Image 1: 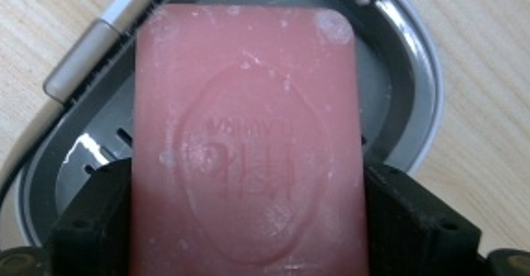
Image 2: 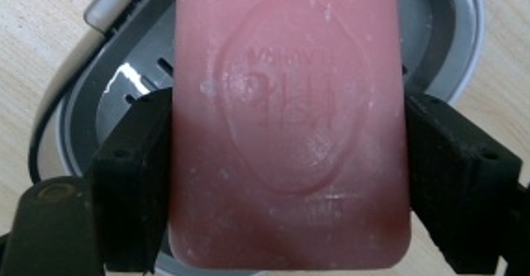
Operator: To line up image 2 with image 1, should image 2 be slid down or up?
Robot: down
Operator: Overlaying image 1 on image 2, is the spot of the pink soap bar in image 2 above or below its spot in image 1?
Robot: above
